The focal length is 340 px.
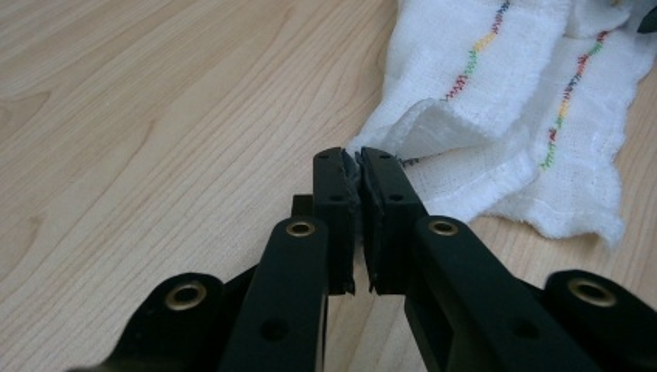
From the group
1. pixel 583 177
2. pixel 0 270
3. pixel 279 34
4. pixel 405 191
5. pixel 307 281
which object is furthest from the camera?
pixel 279 34

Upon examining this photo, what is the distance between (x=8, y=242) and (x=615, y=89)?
299mm

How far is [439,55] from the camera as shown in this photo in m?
0.155

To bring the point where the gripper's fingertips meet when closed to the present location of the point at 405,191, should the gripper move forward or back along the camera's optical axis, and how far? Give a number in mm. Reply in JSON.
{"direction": "back", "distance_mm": 20}

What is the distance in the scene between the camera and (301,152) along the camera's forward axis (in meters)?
0.161

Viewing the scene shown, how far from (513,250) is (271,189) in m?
0.105

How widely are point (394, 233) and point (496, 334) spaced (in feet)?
0.119

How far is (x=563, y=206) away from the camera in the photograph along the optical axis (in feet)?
0.479

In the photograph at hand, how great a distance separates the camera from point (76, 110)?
17.3cm

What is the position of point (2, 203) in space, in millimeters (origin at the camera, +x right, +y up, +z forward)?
(-143, -8, 147)

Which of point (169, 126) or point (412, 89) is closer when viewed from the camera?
point (412, 89)

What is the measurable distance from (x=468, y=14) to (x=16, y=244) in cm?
23.0

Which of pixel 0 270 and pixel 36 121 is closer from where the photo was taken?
pixel 0 270

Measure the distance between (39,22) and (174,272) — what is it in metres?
0.194

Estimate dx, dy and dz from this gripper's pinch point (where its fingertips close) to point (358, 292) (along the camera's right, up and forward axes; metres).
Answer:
(0.007, -0.045, 0.020)

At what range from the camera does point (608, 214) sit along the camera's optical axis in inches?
5.52

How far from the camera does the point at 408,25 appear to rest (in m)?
0.166

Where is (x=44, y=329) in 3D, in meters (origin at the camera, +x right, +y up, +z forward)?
(-0.104, -0.052, 0.122)

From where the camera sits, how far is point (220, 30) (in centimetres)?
20.4

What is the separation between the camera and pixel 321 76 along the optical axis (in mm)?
185

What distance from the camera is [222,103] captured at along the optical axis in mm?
175

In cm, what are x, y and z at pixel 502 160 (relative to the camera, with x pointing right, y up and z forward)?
(6.9, 1.0, 13.3)

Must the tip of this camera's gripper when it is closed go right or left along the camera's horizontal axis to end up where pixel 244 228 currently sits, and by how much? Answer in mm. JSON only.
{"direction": "left", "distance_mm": 40}

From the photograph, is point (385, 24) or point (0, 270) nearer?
point (0, 270)

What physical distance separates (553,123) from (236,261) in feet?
0.536

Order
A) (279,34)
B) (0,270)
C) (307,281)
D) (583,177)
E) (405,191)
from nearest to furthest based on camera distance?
(307,281) < (405,191) < (0,270) < (583,177) < (279,34)

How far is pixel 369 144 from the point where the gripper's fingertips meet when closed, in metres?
0.028
